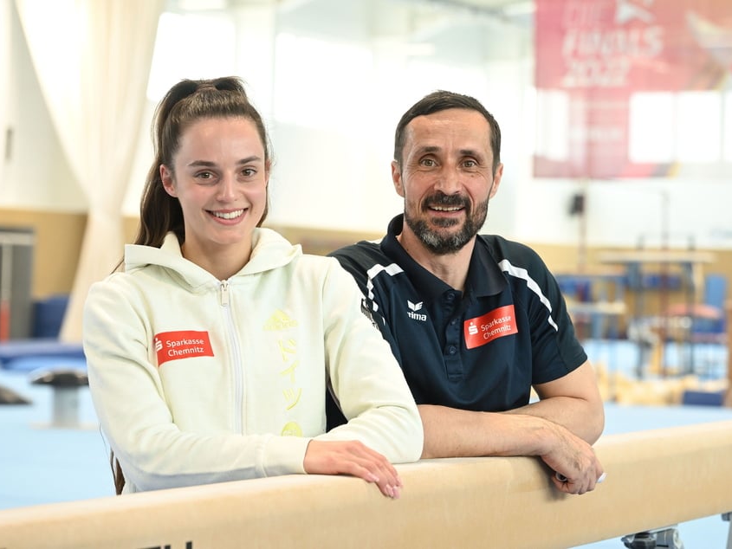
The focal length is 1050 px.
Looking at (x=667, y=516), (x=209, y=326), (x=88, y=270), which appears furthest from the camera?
(x=88, y=270)

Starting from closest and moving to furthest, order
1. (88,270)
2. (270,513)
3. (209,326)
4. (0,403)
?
(270,513)
(209,326)
(0,403)
(88,270)

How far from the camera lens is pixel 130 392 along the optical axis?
1.60 meters

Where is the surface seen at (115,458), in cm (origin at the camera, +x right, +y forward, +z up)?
(-43, 182, -32)

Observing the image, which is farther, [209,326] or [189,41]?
[189,41]

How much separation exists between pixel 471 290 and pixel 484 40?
12983 mm

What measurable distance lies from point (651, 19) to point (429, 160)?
530cm

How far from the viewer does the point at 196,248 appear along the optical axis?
1801 mm

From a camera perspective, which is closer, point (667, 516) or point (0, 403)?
point (667, 516)

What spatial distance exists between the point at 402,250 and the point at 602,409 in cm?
57

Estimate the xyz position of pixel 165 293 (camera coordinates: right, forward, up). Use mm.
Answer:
(-330, 1721, -31)

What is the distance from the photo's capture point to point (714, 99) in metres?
6.90

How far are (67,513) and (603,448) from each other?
3.63 ft

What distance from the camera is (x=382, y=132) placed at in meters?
13.2

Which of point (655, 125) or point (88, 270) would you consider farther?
point (88, 270)

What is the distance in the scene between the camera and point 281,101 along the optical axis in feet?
38.9

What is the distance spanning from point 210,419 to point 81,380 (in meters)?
4.08

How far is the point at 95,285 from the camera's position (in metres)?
1.69

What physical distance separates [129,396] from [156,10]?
7384mm

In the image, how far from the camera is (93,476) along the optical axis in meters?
4.38

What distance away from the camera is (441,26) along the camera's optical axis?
553 inches

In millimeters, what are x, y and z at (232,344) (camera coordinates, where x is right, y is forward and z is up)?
(-217, 1701, -113)

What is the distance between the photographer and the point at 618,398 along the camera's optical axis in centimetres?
785
